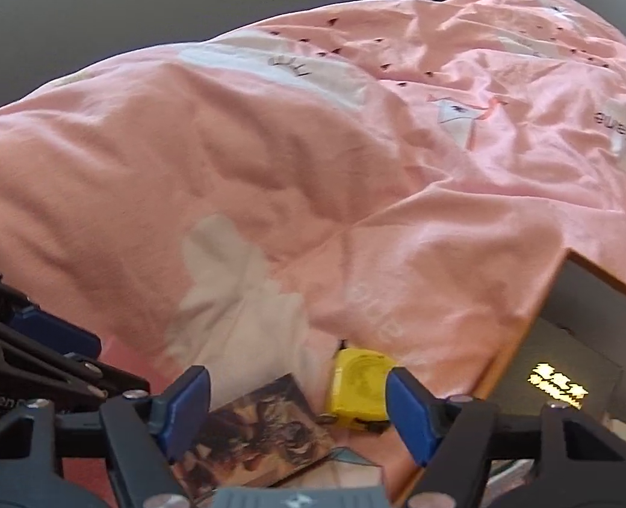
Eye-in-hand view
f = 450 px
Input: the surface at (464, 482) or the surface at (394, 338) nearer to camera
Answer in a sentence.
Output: The nearer one is the surface at (464, 482).
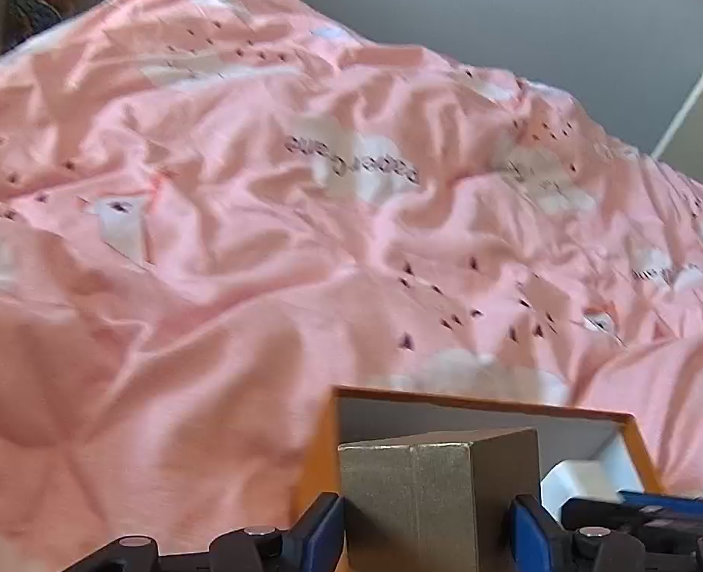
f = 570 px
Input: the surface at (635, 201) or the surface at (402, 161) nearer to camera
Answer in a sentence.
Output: The nearer one is the surface at (402, 161).
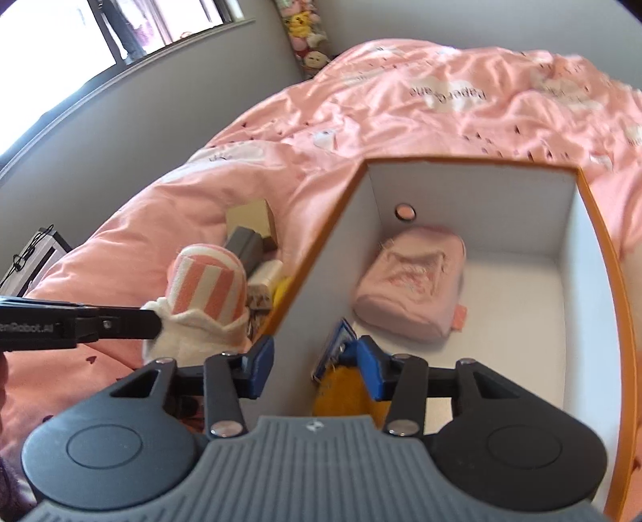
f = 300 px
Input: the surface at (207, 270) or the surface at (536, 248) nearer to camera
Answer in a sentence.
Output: The nearer one is the surface at (207, 270).
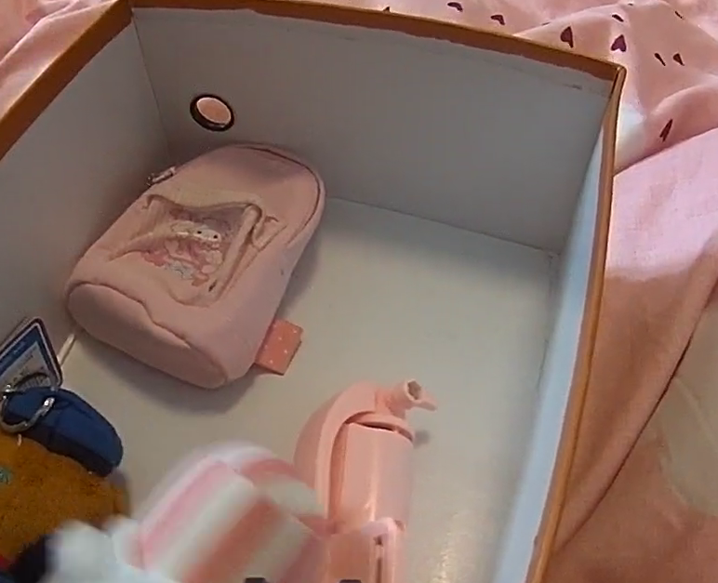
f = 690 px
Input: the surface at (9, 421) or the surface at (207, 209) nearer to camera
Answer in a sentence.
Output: The nearer one is the surface at (9, 421).
